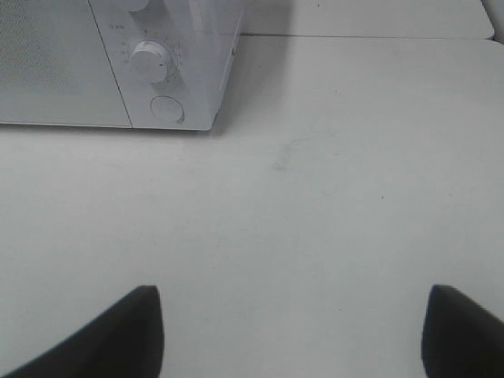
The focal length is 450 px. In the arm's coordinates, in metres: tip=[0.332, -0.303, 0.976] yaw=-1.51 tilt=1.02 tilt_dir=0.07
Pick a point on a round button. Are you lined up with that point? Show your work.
Round button: pixel (166, 108)
Spot straight below the gripper: below the image
Gap right in the image ≈ -0.133 m
Gap up in the image ≈ 0.339 m
Image right, in the arm's axes = (cos(yaw), sin(yaw)) = (cos(-1.51), sin(-1.51)) = (0.061, -0.998)
Image up, in the arm's axes = (-sin(yaw), cos(yaw)) = (0.998, 0.061)
Move = gap right × image right + gap up × image up = -0.133 × (0.061, -0.998) + 0.339 × (0.998, 0.061) = (0.330, 0.153) m
Target = tip + move = (0.332, -0.303) + (0.330, 0.153) = (0.662, -0.150) m
Length of the move = √(0.330² + 0.153²) = 0.364 m
Lined up (within 0.02 m)? 0.364 ≥ 0.02, so no
